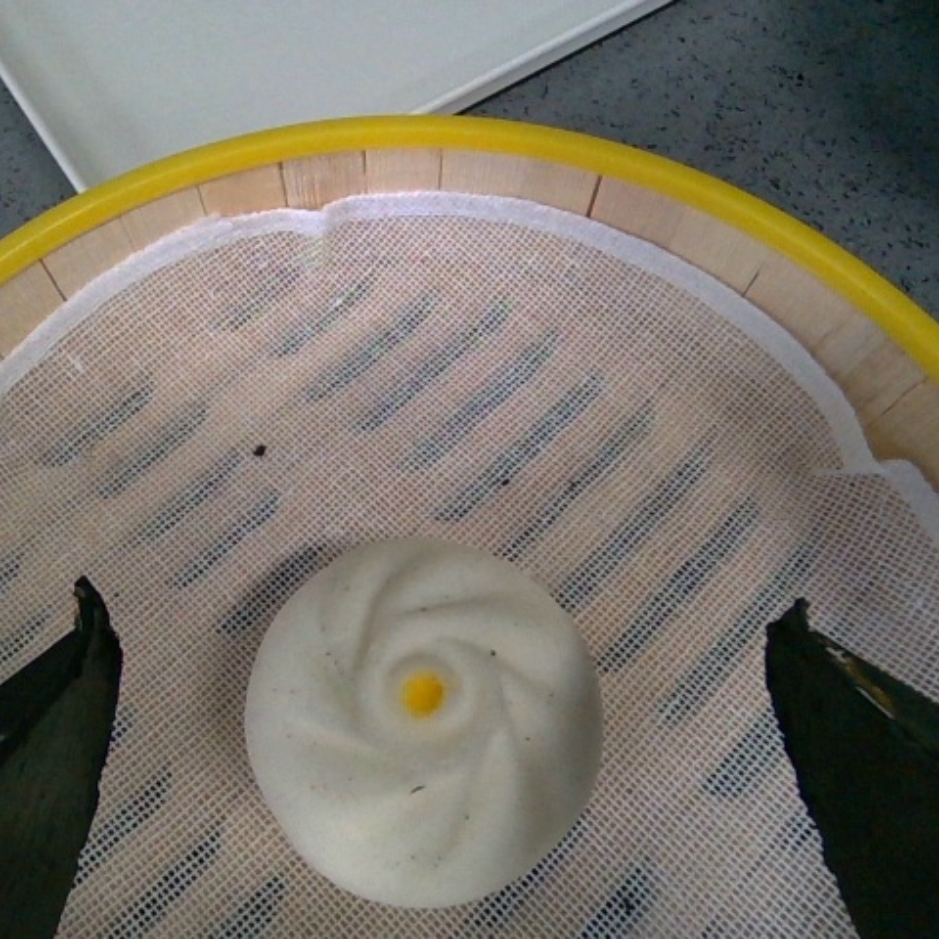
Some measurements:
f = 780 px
Width of the bun greater than 4 inches?
no

Camera distance of the yellow-rimmed steamer basket? (Unit: inches) Just the number.
6.0

